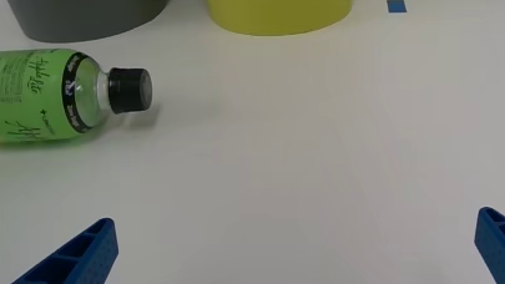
**Question:** How wide must the gripper open to fit around the black cap? Reply in plain English.
**Answer:** About 3.0 cm.

